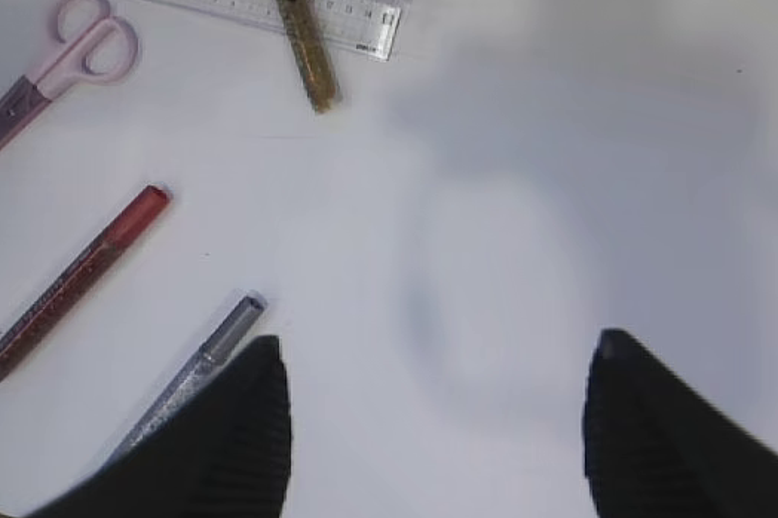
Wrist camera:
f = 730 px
Looking down the gripper's axis, how far ahead of the tips is the ruler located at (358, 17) in mm? Just the number.
247

I'm aiming for the ruler: left or right from here?
left

Robot self-check: advance 500 millimeters in gripper direction; still short of the pink-and-blue-handled scissors?
No

How far laterally do the gripper fingers have to travel to be aligned with the pink-and-blue-handled scissors in mm? Just the number. Count right as positive.
-179

